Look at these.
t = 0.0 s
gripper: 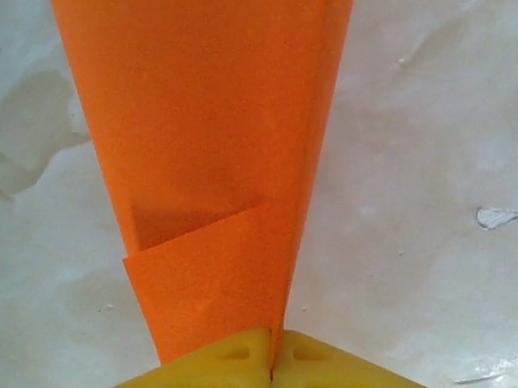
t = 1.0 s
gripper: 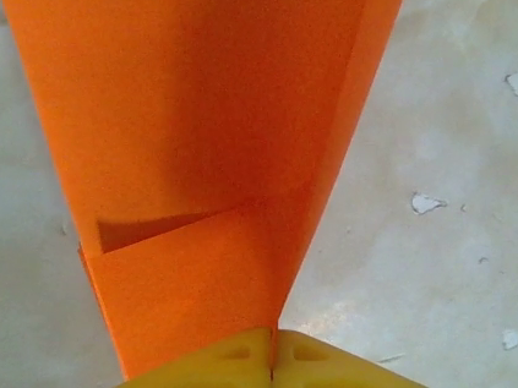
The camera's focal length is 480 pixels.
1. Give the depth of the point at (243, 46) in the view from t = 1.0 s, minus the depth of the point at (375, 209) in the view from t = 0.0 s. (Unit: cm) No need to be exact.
-2cm
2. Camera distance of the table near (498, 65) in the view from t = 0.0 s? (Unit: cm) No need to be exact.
Approx. 12cm
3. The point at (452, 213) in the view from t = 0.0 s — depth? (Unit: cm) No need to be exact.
Approx. 12cm
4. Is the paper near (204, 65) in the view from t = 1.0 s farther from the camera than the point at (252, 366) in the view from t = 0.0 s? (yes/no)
Yes
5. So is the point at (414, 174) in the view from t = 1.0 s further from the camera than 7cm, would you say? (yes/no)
Yes
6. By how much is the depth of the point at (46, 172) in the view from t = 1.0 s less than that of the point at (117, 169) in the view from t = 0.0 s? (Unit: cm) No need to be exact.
4cm
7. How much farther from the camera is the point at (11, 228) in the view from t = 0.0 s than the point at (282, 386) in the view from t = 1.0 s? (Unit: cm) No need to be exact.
7cm
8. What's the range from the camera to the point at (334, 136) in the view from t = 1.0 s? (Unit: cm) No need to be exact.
Approx. 12cm
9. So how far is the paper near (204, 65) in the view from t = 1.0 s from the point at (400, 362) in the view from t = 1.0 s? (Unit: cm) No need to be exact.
Approx. 9cm
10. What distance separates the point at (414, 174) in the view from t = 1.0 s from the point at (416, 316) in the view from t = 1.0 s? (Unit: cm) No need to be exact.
Approx. 4cm
